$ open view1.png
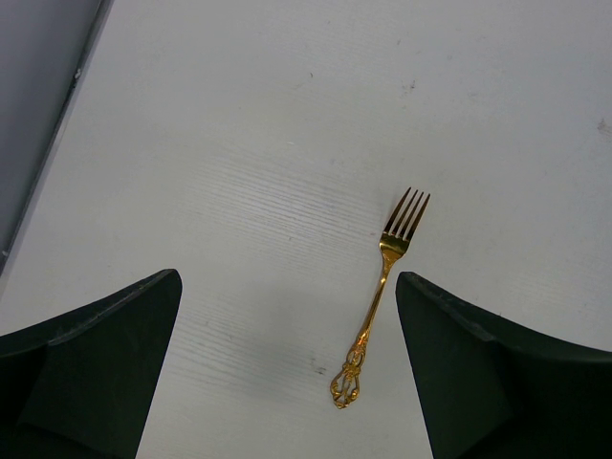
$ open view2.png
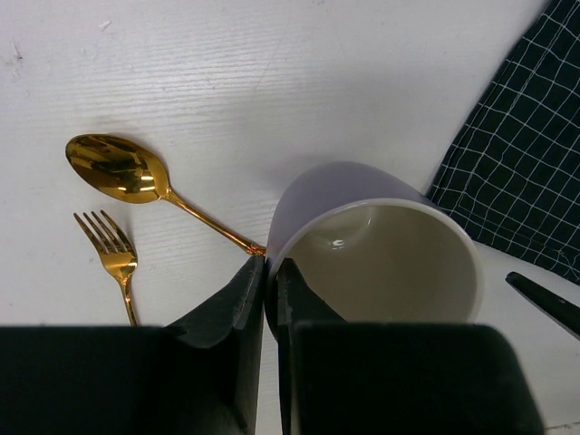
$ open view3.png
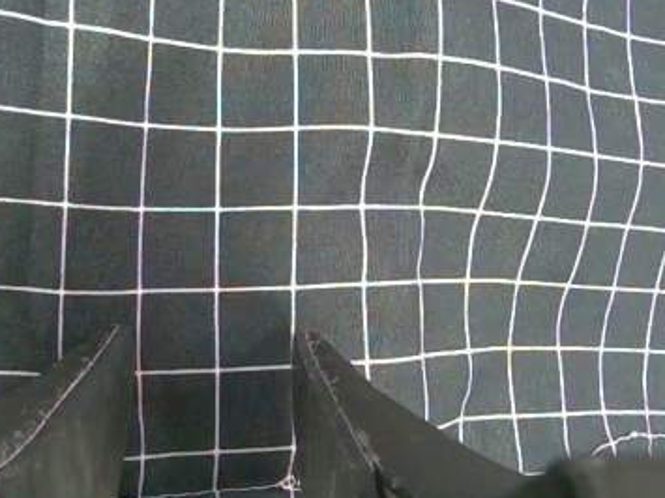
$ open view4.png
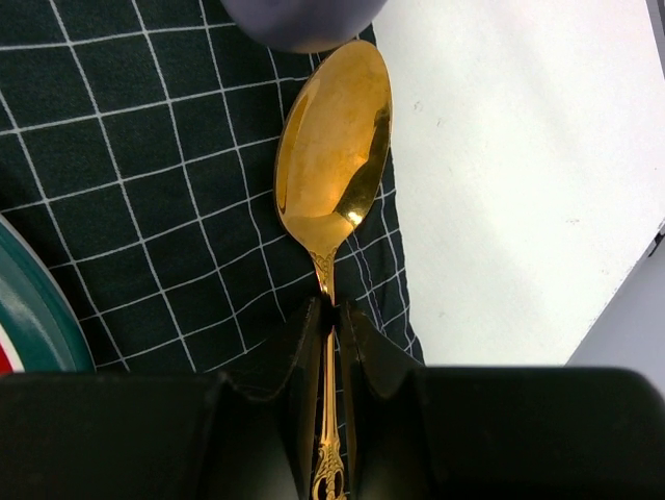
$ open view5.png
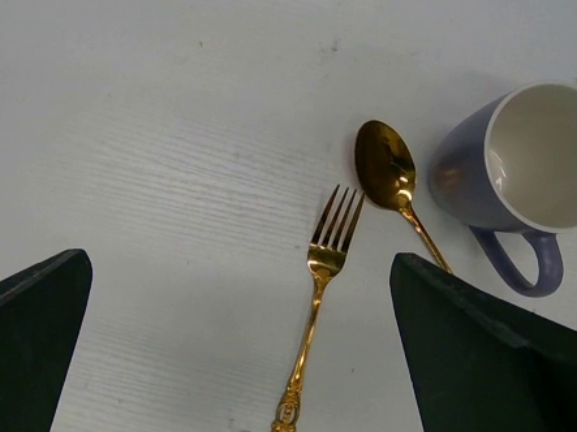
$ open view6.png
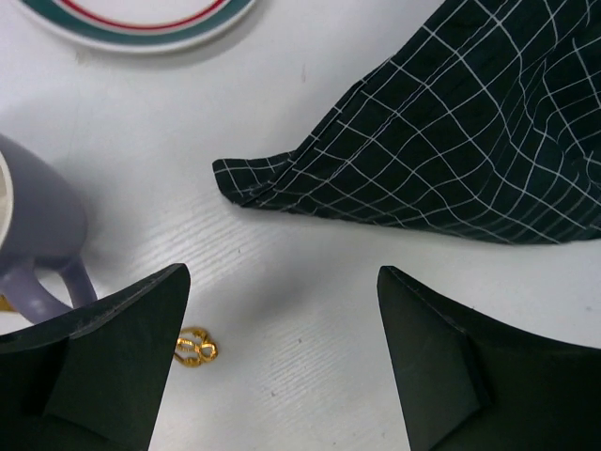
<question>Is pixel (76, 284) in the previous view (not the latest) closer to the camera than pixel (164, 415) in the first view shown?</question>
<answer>Yes</answer>
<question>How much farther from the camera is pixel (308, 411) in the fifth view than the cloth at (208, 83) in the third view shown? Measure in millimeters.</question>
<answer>199</answer>
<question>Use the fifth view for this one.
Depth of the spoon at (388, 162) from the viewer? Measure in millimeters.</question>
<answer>340</answer>
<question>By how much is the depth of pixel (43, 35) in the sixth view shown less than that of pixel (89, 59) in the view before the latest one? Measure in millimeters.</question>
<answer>95</answer>
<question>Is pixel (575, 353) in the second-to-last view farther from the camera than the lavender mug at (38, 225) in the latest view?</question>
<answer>No</answer>
